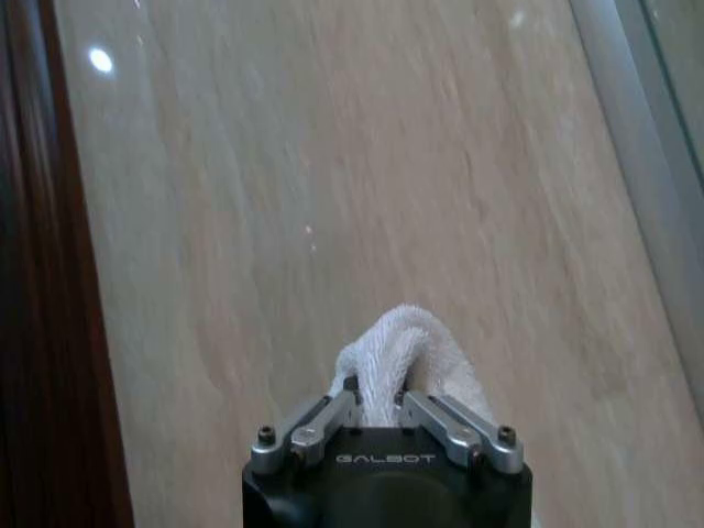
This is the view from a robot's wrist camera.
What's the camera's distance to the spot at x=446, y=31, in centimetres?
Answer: 34.5
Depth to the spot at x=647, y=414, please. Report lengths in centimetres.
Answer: 30.8
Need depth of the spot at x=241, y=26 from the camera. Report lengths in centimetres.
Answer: 34.0
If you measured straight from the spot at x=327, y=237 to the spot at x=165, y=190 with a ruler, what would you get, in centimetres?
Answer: 14.8
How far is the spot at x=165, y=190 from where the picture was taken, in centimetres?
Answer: 32.0
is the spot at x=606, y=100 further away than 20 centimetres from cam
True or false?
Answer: True
